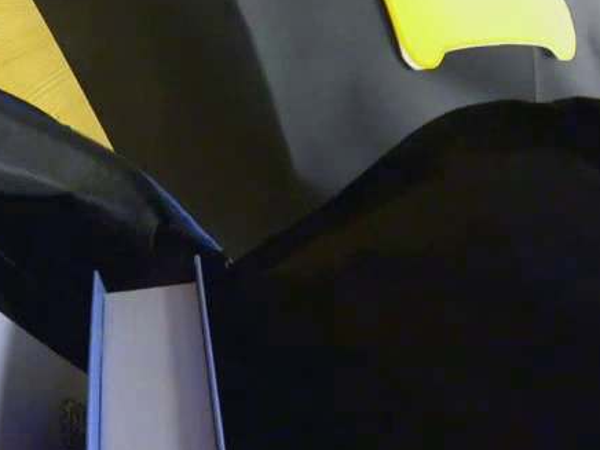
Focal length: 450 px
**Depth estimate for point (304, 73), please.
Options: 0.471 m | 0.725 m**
0.471 m

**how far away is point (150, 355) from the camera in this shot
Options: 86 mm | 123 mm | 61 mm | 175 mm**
123 mm

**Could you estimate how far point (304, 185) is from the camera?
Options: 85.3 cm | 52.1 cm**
52.1 cm

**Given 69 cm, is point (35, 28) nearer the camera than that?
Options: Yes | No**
Yes

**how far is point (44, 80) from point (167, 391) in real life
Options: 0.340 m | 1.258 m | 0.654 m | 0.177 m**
0.340 m

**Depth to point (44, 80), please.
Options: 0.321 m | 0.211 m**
0.321 m

